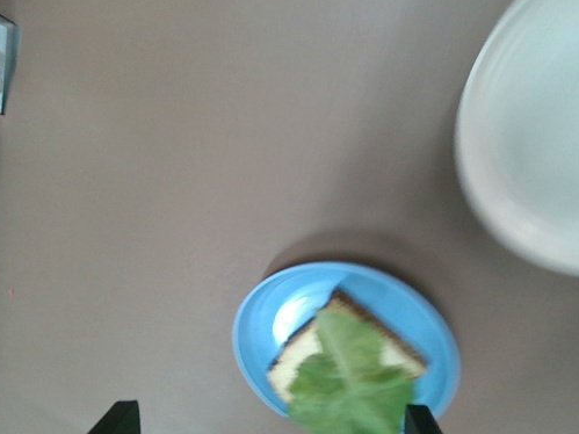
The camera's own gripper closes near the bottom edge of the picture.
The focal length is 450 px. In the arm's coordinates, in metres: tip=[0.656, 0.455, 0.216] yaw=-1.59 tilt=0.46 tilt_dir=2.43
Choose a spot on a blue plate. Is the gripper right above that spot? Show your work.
Blue plate: at (269, 318)
Going straight down, the gripper lands at: (371, 206)
Gap right in the image ≈ -0.087 m
Gap up in the image ≈ -0.116 m
Image right, in the arm's axes = (cos(yaw), sin(yaw)) = (cos(-1.59), sin(-1.59)) = (-0.019, -1.000)
Image up, in the arm's axes = (-sin(yaw), cos(yaw)) = (1.000, -0.019)
Move = gap right × image right + gap up × image up = -0.087 × (-0.019, -1.000) + (-0.116) × (1.000, -0.019) = (-0.114, 0.089) m
Goal = tip + move = (0.656, 0.455) + (-0.114, 0.089) = (0.542, 0.544) m
Length of the move = √((-0.114)² + 0.089²) = 0.145 m
Lined up (within 0.02 m)? 0.145 ≥ 0.02, so no
